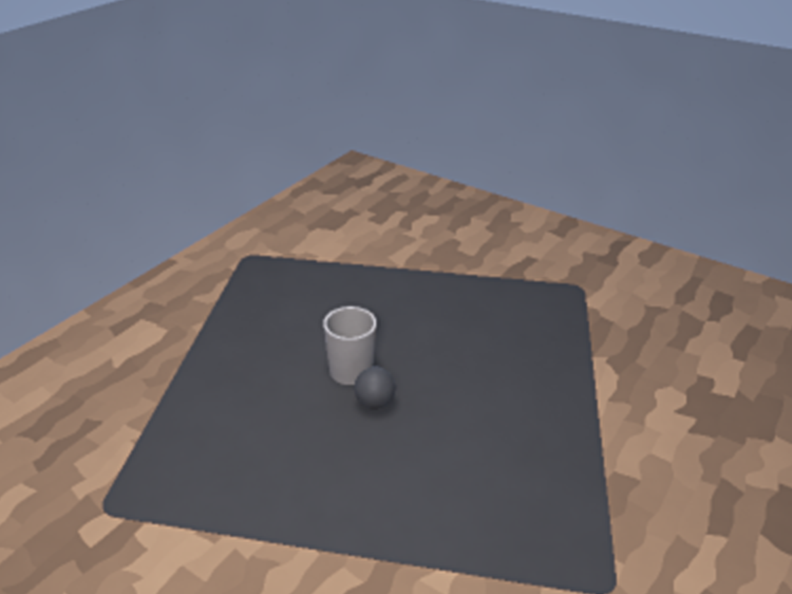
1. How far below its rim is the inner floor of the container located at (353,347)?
5.4 cm.
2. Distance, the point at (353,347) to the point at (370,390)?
4.5 cm.
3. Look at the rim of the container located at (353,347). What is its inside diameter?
4.6 cm.
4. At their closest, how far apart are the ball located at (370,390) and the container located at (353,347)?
0.9 cm.
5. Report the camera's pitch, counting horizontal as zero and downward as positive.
36°.
